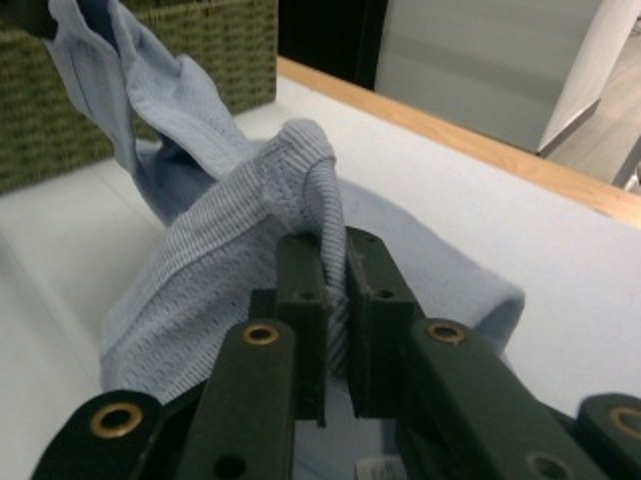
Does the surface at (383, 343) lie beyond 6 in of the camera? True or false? false
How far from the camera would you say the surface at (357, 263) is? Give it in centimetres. 9.1 cm
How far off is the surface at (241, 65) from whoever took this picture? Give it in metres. 0.468 m
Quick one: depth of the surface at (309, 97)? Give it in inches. 21.6 in
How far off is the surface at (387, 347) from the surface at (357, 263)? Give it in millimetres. 20 mm
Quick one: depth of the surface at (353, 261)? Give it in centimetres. 9.2 cm
